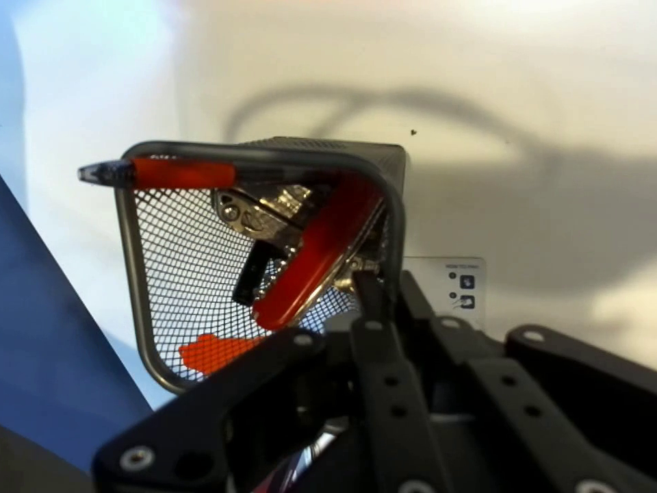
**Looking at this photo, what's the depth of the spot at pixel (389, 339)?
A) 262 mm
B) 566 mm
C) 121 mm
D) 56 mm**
C

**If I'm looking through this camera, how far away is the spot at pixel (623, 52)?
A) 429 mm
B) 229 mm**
B

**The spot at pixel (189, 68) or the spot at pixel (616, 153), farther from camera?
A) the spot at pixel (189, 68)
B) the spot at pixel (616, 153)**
A

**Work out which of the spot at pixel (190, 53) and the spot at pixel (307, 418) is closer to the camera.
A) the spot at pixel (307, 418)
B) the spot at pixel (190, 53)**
A

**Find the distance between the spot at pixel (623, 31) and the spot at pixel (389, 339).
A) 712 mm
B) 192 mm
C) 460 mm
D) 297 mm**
B

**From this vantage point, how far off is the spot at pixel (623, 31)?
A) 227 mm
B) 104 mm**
A

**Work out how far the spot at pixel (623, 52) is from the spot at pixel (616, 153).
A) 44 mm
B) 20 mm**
A

